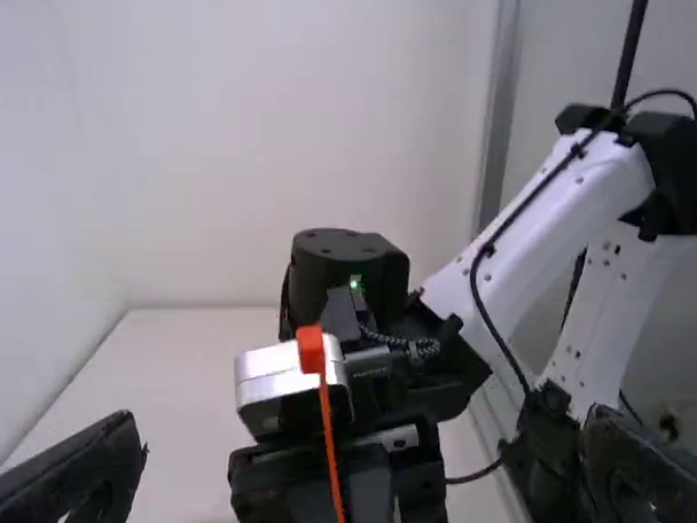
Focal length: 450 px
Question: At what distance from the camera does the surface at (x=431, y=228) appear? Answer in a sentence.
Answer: The camera is separated from the surface at (x=431, y=228) by 0.975 m.

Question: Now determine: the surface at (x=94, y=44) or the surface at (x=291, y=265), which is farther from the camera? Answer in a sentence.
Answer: As for the surface at (x=94, y=44) and the surface at (x=291, y=265), the farther away is the surface at (x=94, y=44).

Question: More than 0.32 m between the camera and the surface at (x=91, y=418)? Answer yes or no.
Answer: yes

